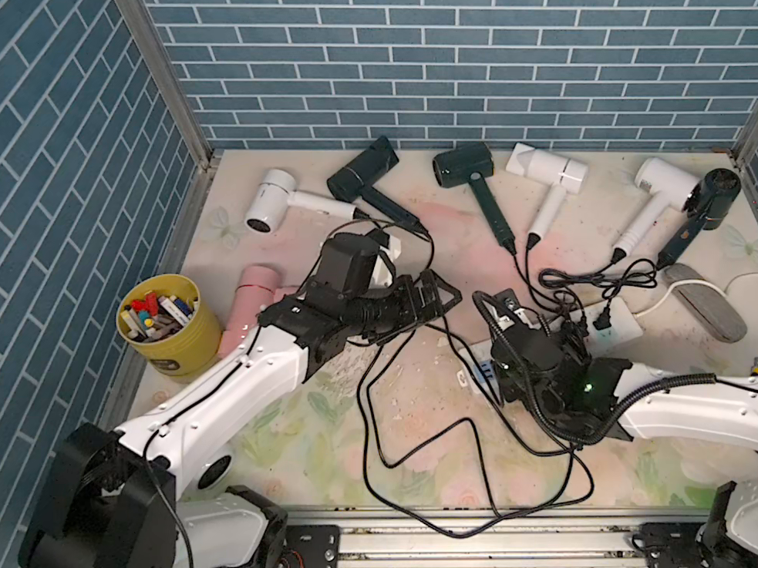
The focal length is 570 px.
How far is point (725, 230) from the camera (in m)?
1.11
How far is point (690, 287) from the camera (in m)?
0.98
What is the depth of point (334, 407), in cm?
88.4
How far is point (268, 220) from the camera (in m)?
1.06
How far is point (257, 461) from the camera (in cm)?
83.5
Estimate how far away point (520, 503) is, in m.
0.80
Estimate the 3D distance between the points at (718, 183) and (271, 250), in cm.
84.2
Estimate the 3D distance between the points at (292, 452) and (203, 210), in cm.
52.9
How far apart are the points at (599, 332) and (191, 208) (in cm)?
85.7
